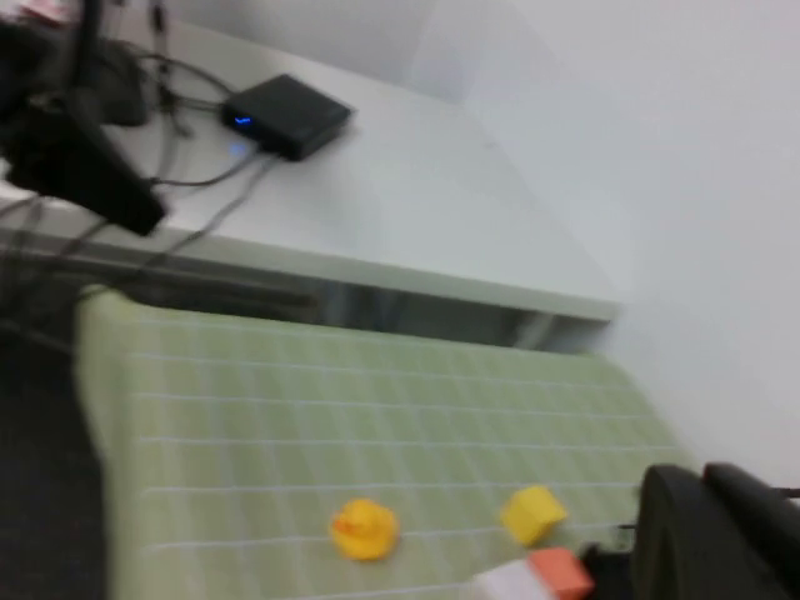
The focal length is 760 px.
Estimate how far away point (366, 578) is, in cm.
56.1
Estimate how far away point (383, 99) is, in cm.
128.3
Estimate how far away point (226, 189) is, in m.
0.852
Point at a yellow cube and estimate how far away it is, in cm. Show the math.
Pixel: (535, 515)
Opposite edges: (509, 532), (553, 494)
Span in pixels = √((553 − 509)² + (532 − 494)²) = 58 px
Physical span ≈ 4.9 cm
Distance from the camera = focal length × physical span / span in pixels = 760 × 4.9 / 58 = 64.2 cm
